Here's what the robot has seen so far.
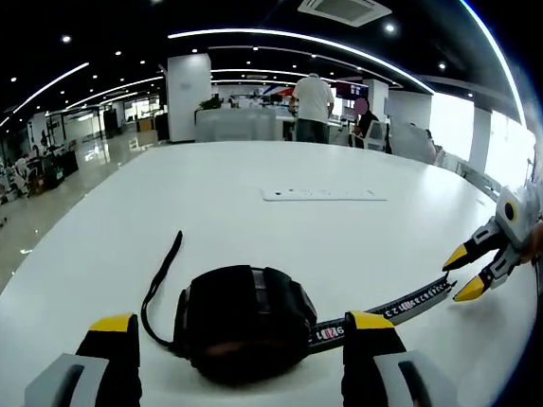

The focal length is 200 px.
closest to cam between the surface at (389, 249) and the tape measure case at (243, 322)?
the tape measure case at (243, 322)

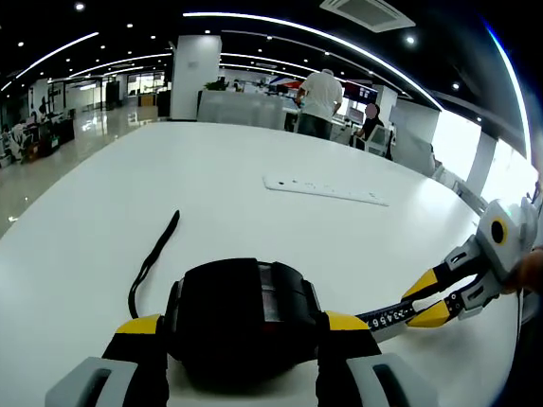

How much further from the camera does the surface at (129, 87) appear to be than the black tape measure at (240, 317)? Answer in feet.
about 13.3 ft

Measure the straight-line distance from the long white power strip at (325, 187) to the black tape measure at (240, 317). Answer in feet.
about 1.2 ft

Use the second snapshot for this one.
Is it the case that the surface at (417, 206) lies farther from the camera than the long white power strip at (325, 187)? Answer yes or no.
yes

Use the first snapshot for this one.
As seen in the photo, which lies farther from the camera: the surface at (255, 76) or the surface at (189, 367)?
the surface at (255, 76)

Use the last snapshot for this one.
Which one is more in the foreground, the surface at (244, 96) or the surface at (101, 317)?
the surface at (101, 317)

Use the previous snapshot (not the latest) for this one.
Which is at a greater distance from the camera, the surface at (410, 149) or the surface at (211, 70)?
the surface at (211, 70)

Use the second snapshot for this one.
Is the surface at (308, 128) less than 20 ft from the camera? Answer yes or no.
yes

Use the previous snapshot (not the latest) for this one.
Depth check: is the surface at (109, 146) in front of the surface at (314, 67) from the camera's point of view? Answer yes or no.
yes

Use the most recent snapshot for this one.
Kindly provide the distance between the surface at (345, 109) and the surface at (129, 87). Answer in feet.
about 19.5 ft

